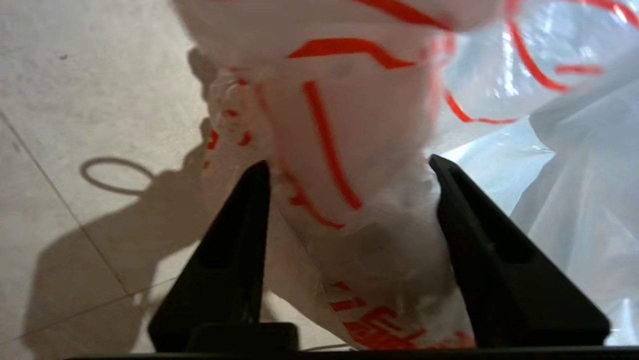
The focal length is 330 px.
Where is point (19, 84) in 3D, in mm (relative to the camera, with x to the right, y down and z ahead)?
(-281, -95, 303)

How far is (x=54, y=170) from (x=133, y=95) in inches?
4.57

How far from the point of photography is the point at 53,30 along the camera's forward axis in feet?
0.959

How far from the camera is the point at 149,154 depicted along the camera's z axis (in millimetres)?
346

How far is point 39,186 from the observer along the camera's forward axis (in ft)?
1.110

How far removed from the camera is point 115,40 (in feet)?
0.996

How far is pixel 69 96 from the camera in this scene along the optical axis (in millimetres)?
314

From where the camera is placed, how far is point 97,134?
330 millimetres

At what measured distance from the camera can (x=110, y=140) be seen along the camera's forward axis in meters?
0.334

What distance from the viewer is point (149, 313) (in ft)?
1.347

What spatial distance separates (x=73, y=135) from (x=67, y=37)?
9.2 centimetres

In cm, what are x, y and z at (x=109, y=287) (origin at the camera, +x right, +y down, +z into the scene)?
(-25.5, 12.4, 39.1)

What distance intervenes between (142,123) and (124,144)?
0.030 metres

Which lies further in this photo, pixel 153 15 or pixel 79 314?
pixel 79 314

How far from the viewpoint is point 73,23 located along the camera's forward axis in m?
0.293

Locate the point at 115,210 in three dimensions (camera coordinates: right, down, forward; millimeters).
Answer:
(-227, 28, 360)

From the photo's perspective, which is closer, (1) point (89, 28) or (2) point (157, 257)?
(1) point (89, 28)

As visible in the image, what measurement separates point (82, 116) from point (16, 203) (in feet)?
0.399

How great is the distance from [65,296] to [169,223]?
0.157 metres

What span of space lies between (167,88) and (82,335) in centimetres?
33.2
